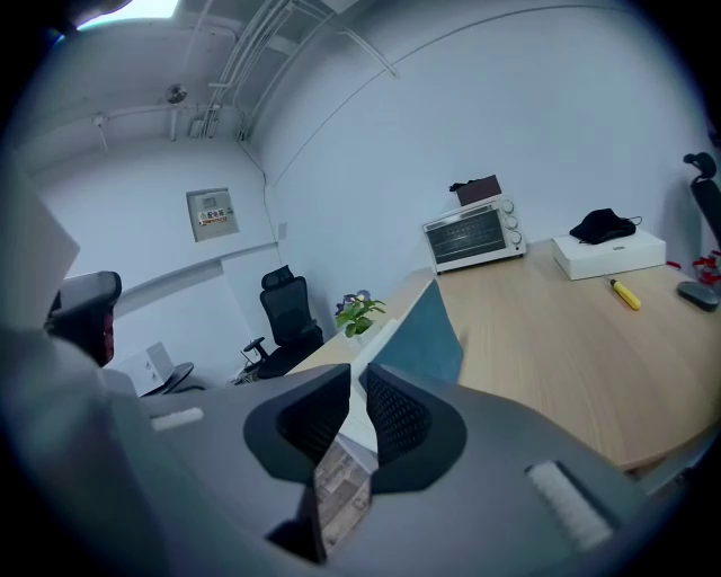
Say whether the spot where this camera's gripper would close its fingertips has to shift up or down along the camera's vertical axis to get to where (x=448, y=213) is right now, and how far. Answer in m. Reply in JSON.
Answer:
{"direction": "up", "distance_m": 0.350}

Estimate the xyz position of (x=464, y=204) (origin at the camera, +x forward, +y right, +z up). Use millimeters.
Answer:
(675, 475, 361)

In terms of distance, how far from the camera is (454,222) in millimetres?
652

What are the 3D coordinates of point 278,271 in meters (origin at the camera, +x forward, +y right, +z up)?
(1.561, -0.798, 0.117)

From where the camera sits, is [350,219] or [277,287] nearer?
[350,219]

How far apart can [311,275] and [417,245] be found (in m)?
1.204

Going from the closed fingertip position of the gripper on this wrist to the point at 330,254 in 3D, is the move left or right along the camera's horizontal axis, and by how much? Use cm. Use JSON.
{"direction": "left", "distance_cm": 27.2}

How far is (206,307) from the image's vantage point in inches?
51.04

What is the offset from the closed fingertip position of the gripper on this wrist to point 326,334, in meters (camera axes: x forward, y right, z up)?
(1.982, -0.436, -0.593)

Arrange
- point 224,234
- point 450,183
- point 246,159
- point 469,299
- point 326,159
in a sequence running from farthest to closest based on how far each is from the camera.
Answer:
point 246,159
point 224,234
point 326,159
point 450,183
point 469,299

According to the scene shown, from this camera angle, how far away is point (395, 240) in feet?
3.670

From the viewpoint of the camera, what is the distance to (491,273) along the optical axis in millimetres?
545

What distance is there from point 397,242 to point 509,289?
31.74 inches

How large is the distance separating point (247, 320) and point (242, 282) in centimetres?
39.1

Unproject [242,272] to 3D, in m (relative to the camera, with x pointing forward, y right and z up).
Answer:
(1.540, -1.208, 0.112)

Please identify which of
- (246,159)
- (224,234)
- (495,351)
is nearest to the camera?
(495,351)

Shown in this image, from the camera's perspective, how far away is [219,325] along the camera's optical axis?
1355 mm

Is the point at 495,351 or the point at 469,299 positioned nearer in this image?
the point at 495,351

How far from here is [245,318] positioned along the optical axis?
1.511m

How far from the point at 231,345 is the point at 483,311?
77.85 inches

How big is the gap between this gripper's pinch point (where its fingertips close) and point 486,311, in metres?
0.394

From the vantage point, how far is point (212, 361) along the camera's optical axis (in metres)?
1.242

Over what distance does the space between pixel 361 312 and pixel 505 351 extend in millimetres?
279

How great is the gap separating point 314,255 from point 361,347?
145.6 centimetres

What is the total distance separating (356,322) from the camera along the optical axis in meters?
0.357

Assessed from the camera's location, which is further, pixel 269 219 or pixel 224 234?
pixel 269 219

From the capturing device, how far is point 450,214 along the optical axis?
0.649 metres
